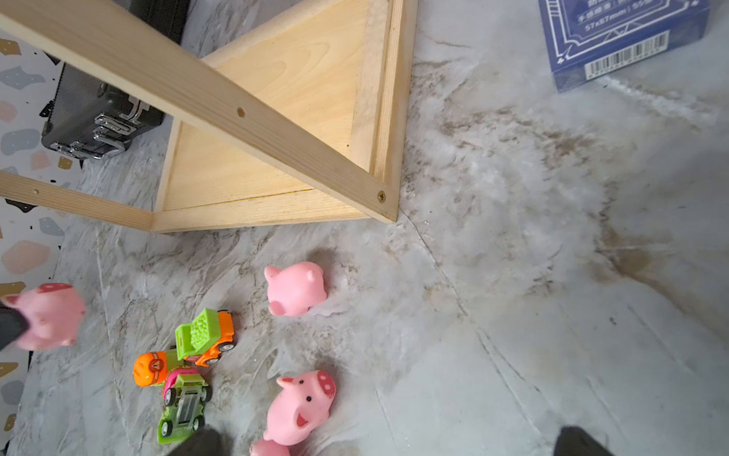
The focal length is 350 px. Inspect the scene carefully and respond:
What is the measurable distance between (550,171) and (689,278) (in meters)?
0.072

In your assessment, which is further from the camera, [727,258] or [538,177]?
[538,177]

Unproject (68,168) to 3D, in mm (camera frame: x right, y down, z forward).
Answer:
(-572, -105, 730)

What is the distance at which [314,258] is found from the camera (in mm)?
263

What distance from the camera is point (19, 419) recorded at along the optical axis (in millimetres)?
588

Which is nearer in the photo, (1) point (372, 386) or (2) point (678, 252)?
(2) point (678, 252)

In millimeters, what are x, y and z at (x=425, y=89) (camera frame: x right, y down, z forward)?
(41, -85, 234)

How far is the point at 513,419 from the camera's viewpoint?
0.507ft

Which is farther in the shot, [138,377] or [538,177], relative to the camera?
[138,377]

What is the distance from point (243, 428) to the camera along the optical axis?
26.6 cm

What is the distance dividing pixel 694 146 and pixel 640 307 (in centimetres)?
6.7

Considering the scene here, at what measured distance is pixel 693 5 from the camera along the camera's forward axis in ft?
0.441

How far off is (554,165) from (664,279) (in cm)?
6.7

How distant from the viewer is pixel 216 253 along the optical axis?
345 mm

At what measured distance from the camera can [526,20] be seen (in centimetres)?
20.1

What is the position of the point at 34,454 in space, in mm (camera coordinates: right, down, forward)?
(-460, 298, 512)

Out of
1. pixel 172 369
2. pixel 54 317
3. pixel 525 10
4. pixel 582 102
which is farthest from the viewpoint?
pixel 172 369

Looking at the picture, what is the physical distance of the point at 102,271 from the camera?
51.0 centimetres

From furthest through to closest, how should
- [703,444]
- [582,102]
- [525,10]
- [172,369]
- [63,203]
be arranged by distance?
1. [63,203]
2. [172,369]
3. [525,10]
4. [582,102]
5. [703,444]

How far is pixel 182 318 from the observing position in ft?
1.162

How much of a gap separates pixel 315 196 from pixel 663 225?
0.189 meters

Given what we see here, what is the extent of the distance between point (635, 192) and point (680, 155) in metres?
0.021

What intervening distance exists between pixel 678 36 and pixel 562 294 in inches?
4.52
